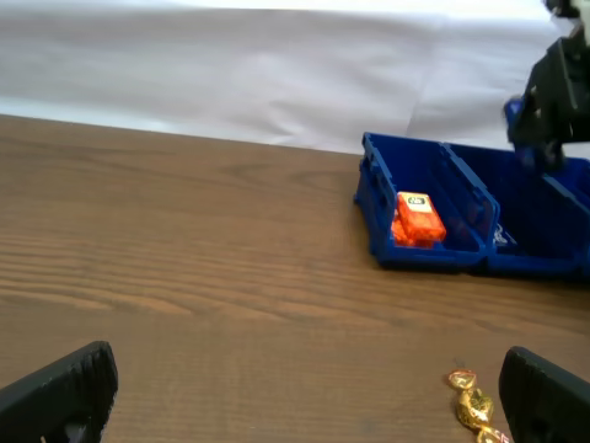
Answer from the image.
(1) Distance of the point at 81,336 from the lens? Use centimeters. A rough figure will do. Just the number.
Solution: 29
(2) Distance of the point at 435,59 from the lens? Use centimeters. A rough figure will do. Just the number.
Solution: 56
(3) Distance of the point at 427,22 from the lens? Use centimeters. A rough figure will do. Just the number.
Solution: 54
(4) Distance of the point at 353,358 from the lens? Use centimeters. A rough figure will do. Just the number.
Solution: 31
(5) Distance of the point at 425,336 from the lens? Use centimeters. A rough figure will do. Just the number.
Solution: 34
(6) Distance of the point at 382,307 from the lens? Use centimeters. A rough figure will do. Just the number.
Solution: 36
